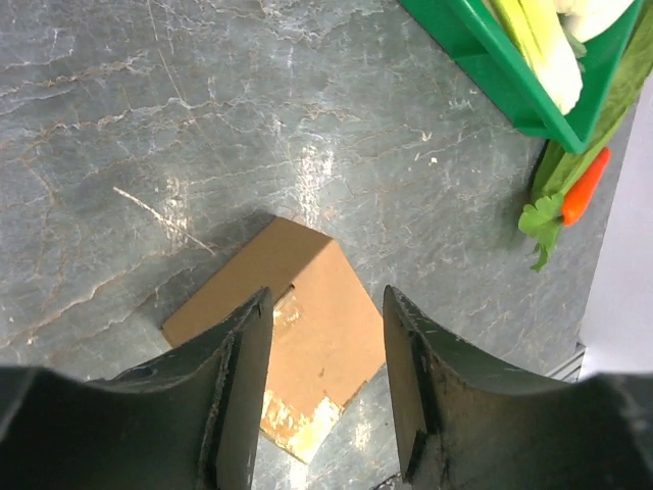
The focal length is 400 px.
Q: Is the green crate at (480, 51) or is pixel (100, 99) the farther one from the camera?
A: The green crate at (480, 51) is more distant.
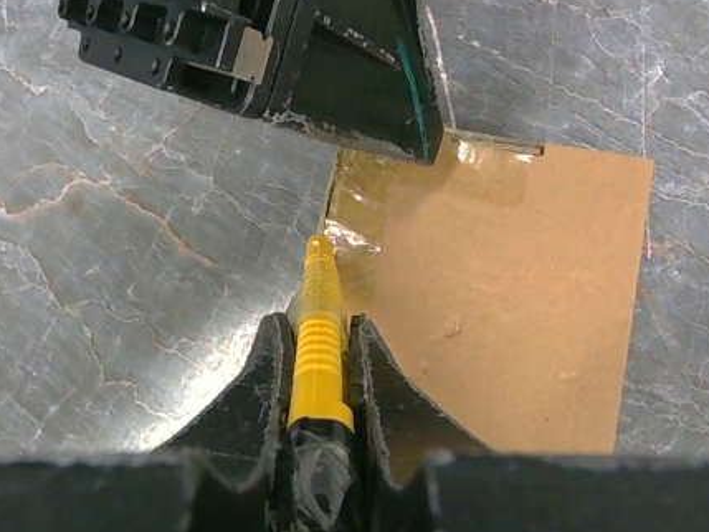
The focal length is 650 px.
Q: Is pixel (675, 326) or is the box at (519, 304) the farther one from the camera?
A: Pixel (675, 326) is more distant.
